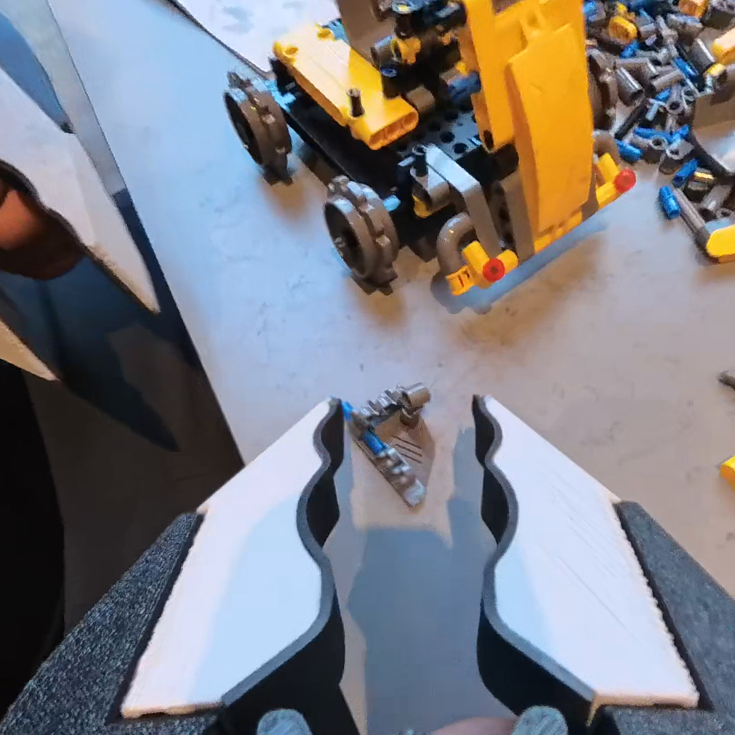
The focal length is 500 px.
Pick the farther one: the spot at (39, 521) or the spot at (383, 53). spot at (39, 521)
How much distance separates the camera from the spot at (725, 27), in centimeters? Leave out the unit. 26.8
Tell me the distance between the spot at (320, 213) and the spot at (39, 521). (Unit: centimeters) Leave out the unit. 20.3
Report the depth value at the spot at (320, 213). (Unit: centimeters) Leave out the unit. 24.5
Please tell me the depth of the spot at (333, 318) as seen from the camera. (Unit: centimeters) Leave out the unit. 21.4
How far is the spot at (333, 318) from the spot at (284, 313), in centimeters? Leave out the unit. 2.2
